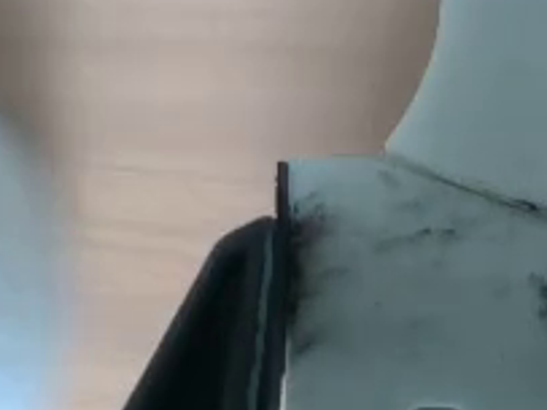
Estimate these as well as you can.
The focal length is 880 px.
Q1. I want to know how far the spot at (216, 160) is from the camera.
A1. ~32.8 cm

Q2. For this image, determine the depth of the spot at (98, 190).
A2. ~34.6 cm

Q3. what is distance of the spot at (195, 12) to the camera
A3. ~34.3 cm

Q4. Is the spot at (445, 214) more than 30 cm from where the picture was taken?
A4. Nope

